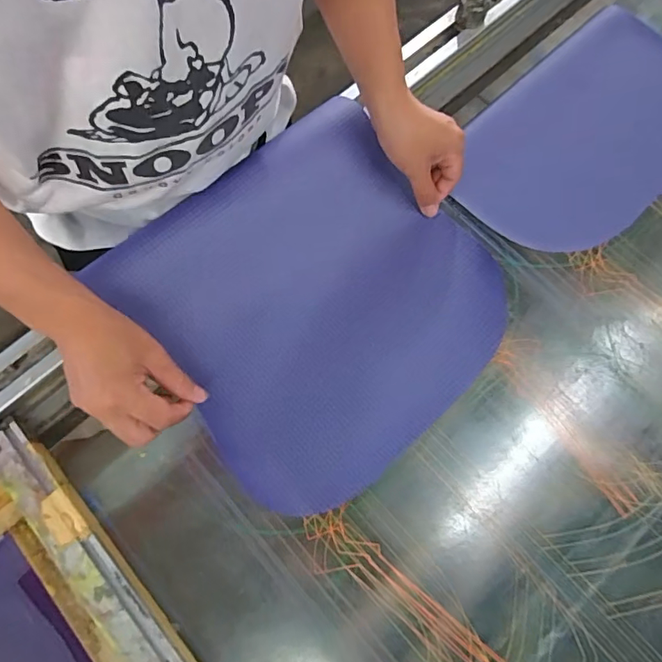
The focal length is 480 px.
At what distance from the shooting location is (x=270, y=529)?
46.9cm

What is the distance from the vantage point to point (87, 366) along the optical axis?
15.18 inches

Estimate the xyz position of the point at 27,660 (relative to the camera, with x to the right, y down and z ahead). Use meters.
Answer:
(-0.273, 0.295, 0.432)

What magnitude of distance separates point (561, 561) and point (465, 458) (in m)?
0.13

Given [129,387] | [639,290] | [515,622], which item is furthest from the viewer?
[639,290]

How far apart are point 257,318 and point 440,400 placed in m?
0.21

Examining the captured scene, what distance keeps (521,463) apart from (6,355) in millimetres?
534

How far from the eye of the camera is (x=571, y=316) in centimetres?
54.4

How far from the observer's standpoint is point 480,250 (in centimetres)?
55.0

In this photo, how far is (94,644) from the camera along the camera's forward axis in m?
0.44

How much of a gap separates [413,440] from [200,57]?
15.31 inches

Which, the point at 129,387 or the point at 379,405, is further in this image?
the point at 379,405

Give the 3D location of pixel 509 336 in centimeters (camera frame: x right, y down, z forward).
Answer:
(19.6, 0.5, 53.6)

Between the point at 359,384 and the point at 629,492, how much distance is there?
11.35 inches

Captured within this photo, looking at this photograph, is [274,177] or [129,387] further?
[274,177]

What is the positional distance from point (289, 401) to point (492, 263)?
0.27 meters

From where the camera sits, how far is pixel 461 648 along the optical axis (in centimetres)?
45.7

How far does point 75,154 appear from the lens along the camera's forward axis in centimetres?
35.1

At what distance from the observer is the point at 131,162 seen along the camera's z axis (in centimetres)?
35.6

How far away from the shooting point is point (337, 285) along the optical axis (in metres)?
0.54

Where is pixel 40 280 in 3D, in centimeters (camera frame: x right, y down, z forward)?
(-23.6, -4.1, 37.4)

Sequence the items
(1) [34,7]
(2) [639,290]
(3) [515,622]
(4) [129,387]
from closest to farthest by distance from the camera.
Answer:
(1) [34,7], (4) [129,387], (3) [515,622], (2) [639,290]

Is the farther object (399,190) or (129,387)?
(399,190)
